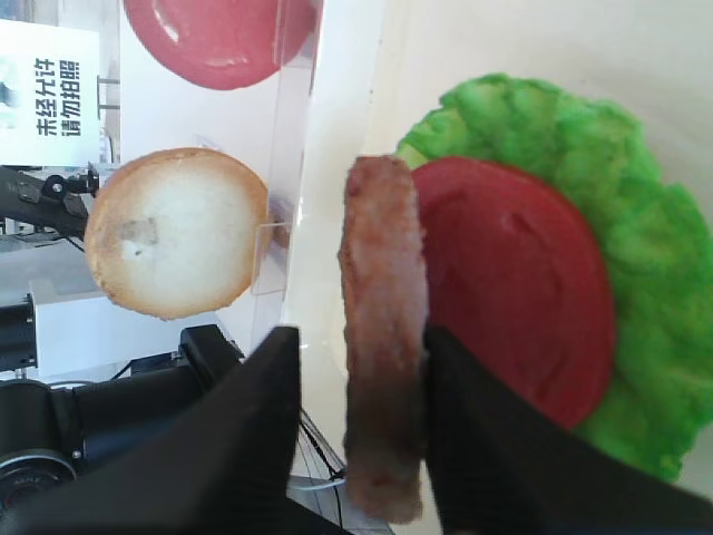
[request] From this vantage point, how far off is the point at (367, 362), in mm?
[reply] 114 millimeters
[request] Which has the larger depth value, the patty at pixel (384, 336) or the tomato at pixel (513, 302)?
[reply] the tomato
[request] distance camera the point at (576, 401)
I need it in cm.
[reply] 13.3 centimeters
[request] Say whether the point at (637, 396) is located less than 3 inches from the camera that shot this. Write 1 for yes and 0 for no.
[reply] 0
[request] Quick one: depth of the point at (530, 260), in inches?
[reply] 5.4 inches
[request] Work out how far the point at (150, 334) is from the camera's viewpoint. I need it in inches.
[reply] 38.2 inches
